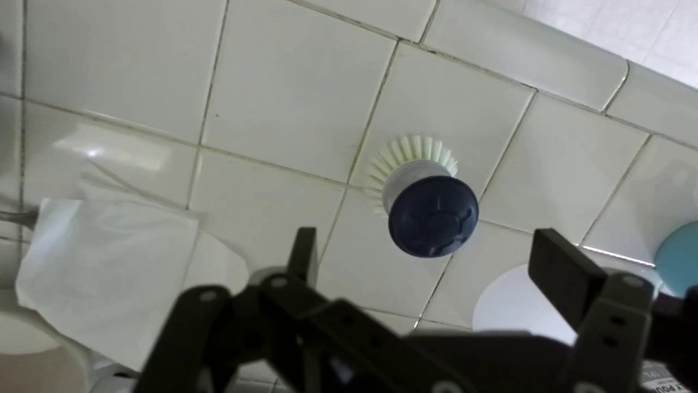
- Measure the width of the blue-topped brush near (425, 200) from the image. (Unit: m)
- 0.047 metres
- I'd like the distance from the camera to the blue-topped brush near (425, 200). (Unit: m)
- 0.239 metres
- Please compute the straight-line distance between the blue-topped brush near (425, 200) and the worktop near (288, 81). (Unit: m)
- 0.123 metres
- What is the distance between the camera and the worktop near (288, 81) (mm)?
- 272 millimetres
